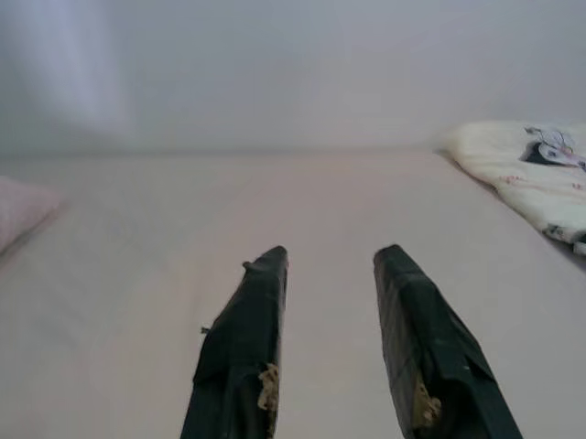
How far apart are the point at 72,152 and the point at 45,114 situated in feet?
0.325

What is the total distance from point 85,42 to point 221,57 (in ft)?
0.950

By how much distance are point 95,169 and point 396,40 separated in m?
0.754

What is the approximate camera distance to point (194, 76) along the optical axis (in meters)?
0.853

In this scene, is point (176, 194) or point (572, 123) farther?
point (572, 123)

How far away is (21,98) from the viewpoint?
844mm

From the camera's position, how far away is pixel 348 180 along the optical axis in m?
0.849

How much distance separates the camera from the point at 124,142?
2.997 ft

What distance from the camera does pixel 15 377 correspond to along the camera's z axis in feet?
1.454

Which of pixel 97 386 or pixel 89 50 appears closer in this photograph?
pixel 97 386

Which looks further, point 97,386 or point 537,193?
point 537,193

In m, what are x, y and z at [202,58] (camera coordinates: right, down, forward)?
(-0.202, -0.352, 0.837)

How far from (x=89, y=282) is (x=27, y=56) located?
57.2 cm

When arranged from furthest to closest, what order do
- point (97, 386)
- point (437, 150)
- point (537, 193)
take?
point (437, 150)
point (537, 193)
point (97, 386)

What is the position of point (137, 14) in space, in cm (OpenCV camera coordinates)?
(-32.9, -42.6, 79.0)

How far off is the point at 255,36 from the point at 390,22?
30.4 centimetres

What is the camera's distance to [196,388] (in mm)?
74

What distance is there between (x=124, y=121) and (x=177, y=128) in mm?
123

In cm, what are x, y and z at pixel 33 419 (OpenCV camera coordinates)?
(-28.0, 22.1, 40.4)

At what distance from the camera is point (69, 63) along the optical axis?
2.694ft

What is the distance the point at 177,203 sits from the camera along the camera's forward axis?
769mm

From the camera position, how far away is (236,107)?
896mm

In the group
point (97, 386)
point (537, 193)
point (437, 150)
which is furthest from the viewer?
point (437, 150)
